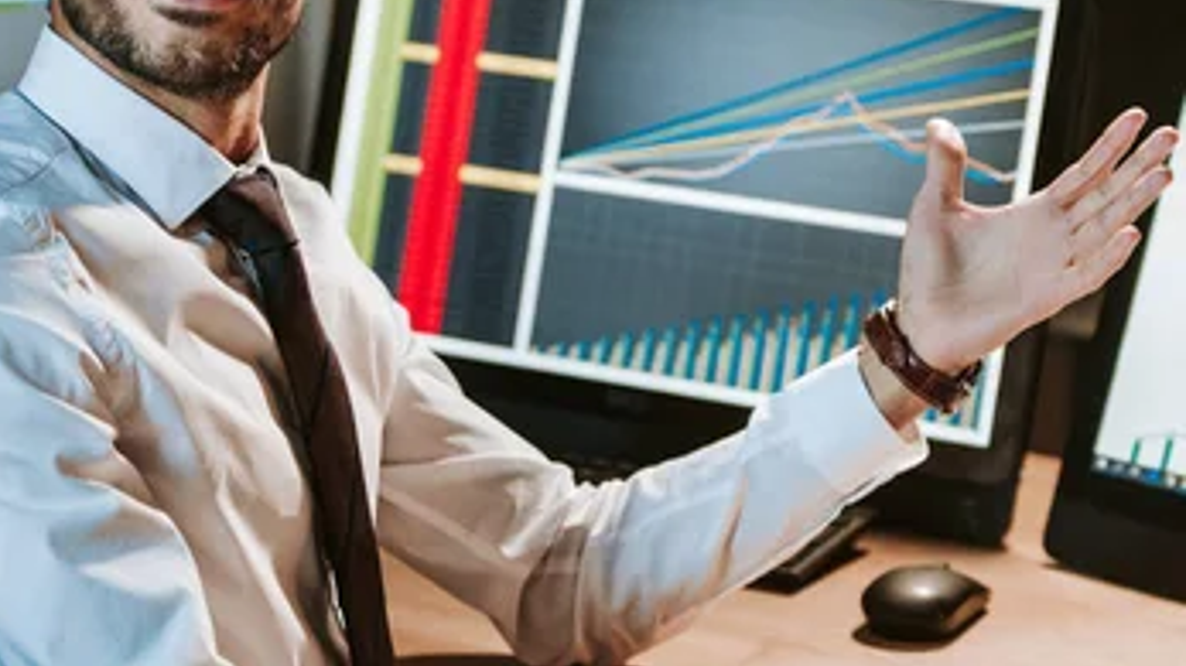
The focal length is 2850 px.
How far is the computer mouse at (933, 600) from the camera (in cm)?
193.4
